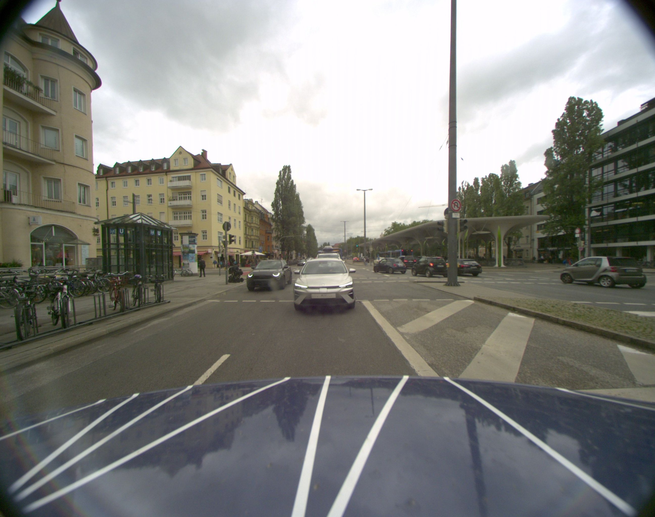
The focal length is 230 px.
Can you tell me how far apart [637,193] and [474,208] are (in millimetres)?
39782

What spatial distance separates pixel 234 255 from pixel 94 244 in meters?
28.7

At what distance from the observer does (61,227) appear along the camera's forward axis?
17.1 meters

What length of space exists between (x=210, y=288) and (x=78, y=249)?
14.3 metres

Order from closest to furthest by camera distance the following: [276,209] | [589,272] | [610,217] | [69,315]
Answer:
[69,315] → [589,272] → [610,217] → [276,209]

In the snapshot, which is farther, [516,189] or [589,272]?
[516,189]

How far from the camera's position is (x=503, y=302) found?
7.12 m

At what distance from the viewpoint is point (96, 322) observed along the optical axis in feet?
18.2

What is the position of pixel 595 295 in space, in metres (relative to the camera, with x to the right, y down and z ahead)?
(10.71, 1.38, 9.22)

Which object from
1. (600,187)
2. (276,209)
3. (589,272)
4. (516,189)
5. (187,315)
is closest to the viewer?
(187,315)

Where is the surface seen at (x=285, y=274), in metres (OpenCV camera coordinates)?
(-2.25, 0.69, 11.92)

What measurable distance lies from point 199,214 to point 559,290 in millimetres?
46663

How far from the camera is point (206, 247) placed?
40882 millimetres

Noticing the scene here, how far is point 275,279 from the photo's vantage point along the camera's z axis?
10887 millimetres

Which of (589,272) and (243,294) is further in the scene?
(589,272)

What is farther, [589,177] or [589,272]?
[589,177]

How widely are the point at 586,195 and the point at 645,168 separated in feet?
20.2

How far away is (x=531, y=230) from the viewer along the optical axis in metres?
56.8

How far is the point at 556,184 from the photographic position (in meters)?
40.1

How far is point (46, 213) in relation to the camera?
1616 cm

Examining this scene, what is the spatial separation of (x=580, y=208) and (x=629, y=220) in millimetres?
5644

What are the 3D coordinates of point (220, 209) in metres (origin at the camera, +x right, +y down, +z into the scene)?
(-20.67, -9.77, 43.99)

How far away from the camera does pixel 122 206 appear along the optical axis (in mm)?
44131
